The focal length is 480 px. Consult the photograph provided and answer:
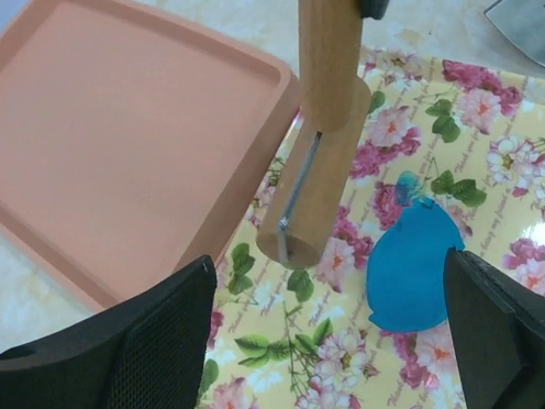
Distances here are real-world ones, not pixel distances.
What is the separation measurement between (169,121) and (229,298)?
16.7cm

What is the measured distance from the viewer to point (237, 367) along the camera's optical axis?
0.325 metres

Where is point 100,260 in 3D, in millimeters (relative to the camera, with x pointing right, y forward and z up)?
(-133, 394, -44)

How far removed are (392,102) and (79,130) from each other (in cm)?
28.5

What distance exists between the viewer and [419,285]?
27.9 centimetres

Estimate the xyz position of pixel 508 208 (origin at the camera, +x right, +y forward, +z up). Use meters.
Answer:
(0.152, 0.289, -0.003)

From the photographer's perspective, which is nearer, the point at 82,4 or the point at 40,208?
the point at 40,208

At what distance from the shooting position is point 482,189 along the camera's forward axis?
11.79 inches

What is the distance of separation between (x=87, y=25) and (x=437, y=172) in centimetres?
39.1

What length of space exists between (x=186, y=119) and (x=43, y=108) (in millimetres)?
163

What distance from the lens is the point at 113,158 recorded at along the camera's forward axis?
16.89 inches

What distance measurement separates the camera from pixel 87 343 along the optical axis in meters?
0.083

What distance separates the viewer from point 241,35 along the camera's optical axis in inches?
17.37

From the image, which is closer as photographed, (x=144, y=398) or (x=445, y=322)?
(x=144, y=398)

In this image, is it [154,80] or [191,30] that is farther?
[154,80]

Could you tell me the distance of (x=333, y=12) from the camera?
0.151m

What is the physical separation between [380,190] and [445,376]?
129mm

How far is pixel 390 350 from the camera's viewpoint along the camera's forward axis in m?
0.287

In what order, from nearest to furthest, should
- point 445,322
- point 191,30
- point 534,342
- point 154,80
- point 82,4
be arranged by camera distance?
point 534,342 < point 445,322 < point 191,30 < point 154,80 < point 82,4

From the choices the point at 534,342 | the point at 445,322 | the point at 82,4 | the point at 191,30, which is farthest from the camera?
the point at 82,4

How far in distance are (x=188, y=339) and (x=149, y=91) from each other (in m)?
0.363

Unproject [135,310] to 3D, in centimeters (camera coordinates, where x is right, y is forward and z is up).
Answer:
(-2.8, 10.2, -2.2)

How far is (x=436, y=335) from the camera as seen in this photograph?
0.280 meters
